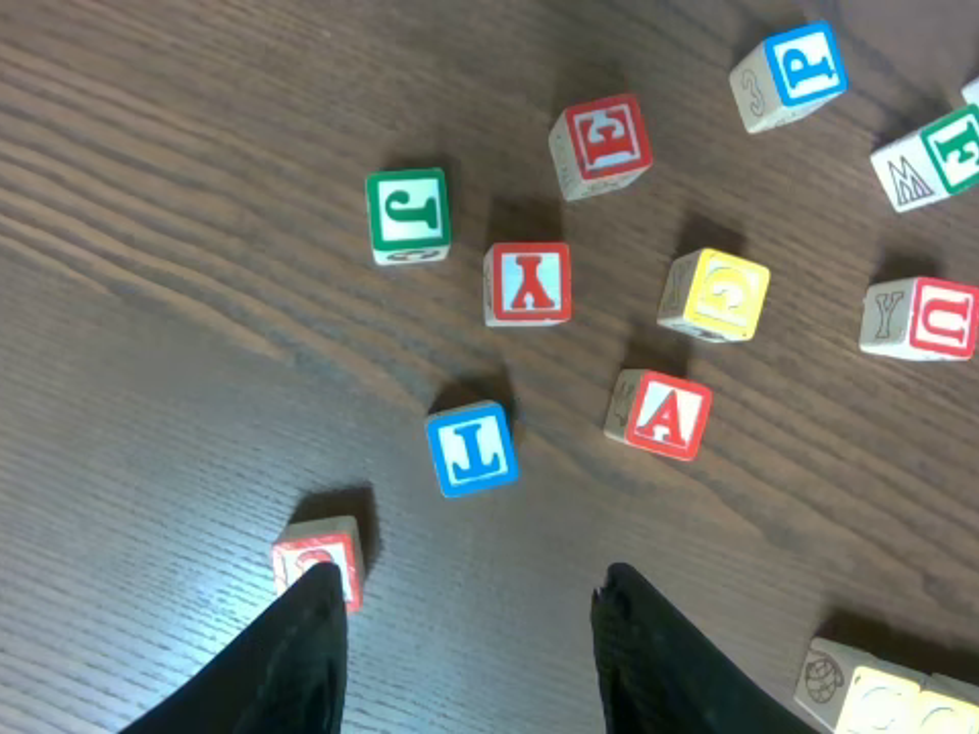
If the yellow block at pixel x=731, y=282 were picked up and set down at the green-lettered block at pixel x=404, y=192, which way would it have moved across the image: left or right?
Left.
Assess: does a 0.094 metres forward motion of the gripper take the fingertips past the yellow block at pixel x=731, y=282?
No.
